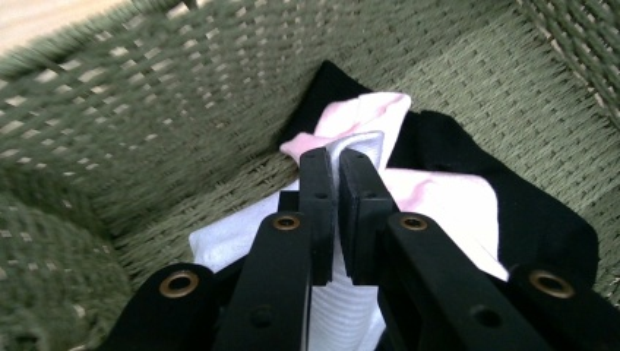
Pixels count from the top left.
### Can you see the pink cloth? Return a boolean.
true

### The spot at (113, 227): more than 330 millimeters from the lens or not? Return a boolean.
false

### Could you tell me how far apart the black cloth at (527, 211) and the spot at (70, 206) really are?
Close to 295 millimeters.

